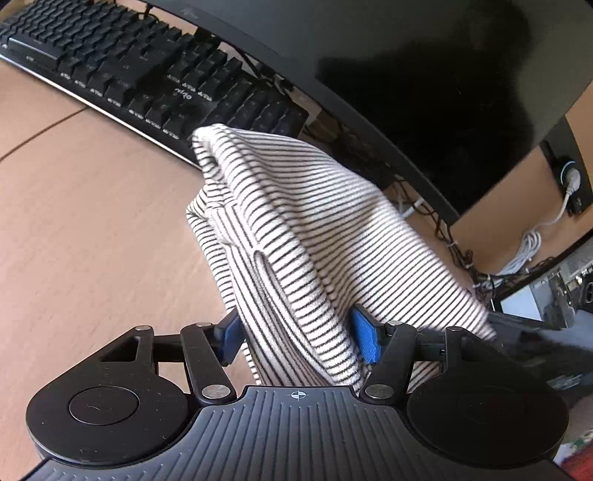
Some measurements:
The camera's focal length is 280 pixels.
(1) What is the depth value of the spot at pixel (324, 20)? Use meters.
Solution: Its depth is about 0.184 m.
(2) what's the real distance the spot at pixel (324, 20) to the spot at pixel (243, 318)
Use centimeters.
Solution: About 23.9 cm apart.
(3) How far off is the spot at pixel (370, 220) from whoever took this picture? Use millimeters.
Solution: Depth: 169 mm.
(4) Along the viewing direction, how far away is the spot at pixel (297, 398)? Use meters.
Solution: Looks like 0.060 m.
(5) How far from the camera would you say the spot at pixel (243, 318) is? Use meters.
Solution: Around 0.121 m.
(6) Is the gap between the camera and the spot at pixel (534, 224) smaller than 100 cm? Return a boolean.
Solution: True
